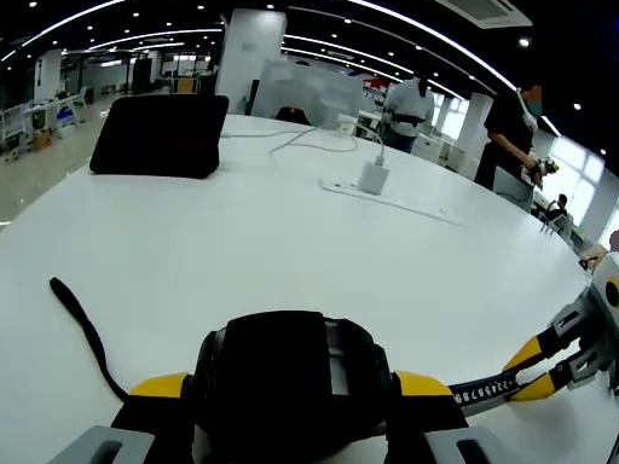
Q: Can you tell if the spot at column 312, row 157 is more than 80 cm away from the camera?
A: No
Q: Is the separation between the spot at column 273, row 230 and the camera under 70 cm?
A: Yes
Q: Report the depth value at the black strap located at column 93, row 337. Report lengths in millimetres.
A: Roughly 118 mm
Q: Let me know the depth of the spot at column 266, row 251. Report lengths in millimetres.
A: Roughly 254 mm
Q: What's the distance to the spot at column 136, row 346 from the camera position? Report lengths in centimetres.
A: Roughly 13.4 cm
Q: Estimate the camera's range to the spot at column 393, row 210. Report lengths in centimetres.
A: Roughly 42.4 cm
